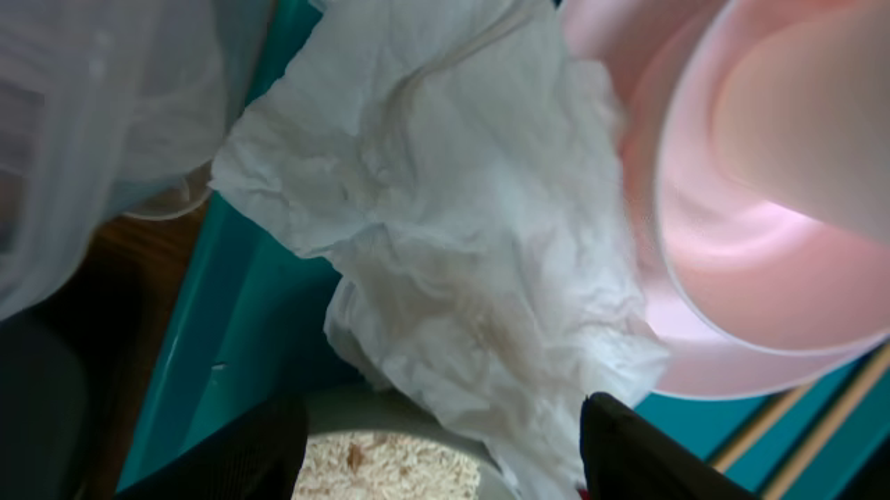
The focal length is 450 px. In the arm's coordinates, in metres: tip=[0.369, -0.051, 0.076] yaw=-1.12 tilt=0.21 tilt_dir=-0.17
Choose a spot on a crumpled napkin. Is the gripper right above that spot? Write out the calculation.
Crumpled napkin: at (445, 209)
Spot straight below the gripper: (427, 335)
Offset right in the picture ≈ 0.005 m
Offset up in the picture ≈ 0.035 m
Picture right, in the arm's axes = (cos(yaw), sin(yaw)) = (cos(-1.12), sin(-1.12)) = (0.436, -0.900)
Picture up, in the arm's axes = (-sin(yaw), cos(yaw)) = (0.900, 0.436)
Move = offset right × picture right + offset up × picture up = 0.005 × (0.436, -0.900) + 0.035 × (0.900, 0.436) = (0.034, 0.011) m
Goal = tip + move = (0.369, -0.051) + (0.034, 0.011) = (0.403, -0.040) m
Length of the move = √(0.034² + 0.011²) = 0.036 m
Lined up (within 0.02 m)? 0.036 ≥ 0.02, so no
